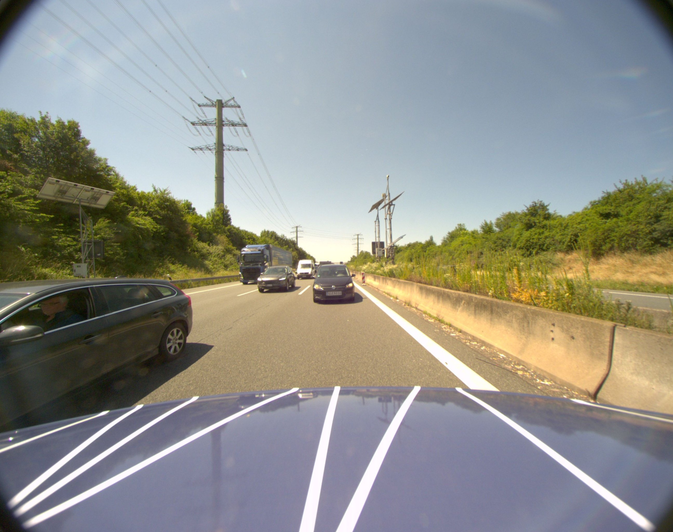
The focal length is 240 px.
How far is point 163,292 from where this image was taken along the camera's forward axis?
14.0 ft

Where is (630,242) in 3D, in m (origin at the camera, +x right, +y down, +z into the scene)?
(26.80, -2.36, 21.68)

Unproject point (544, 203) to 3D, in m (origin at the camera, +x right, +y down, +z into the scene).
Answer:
(29.06, -9.17, 33.29)

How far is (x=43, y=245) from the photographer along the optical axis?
588 inches

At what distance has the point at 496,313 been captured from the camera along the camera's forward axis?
4131mm

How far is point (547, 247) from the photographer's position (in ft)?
100

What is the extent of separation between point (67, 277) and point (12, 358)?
18697 millimetres

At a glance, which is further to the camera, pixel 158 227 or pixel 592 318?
pixel 158 227

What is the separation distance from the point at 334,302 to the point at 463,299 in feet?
19.7

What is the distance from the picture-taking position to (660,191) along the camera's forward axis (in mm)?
21683

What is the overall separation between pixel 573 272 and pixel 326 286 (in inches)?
1147

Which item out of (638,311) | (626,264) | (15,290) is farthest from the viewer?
(626,264)

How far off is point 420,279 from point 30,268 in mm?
20850

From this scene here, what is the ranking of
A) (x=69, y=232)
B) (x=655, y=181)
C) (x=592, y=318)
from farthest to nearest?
(x=655, y=181)
(x=69, y=232)
(x=592, y=318)

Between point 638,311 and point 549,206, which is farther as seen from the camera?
point 549,206

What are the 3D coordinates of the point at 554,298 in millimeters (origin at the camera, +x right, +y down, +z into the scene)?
(3787, 523, 4137)

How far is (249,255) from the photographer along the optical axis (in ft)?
74.8

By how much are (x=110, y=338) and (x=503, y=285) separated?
23.8ft

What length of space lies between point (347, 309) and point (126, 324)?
6.66 metres

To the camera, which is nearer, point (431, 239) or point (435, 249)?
point (435, 249)

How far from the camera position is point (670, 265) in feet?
59.3

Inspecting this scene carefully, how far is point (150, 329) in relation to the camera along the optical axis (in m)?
3.56

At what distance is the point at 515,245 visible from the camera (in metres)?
36.2
